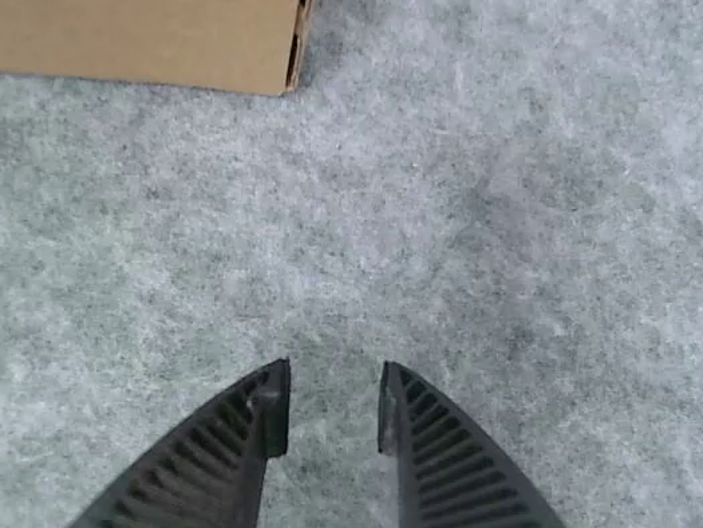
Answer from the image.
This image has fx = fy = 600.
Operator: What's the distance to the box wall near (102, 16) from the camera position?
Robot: About 5.4 in from the camera.
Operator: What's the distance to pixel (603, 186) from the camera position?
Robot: About 6.9 in from the camera.
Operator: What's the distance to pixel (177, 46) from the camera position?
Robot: About 5.8 in from the camera.
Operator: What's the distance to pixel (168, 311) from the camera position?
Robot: About 5.8 in from the camera.
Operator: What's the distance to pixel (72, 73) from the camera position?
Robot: About 6.1 in from the camera.
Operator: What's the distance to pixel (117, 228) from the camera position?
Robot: About 6.0 in from the camera.
